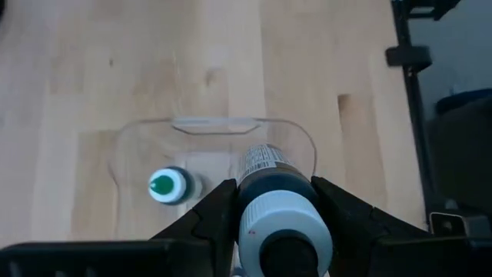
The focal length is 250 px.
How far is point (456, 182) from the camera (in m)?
0.310
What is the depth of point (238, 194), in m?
0.092
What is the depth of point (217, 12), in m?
0.355
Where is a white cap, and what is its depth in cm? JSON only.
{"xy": [166, 181], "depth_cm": 20.5}
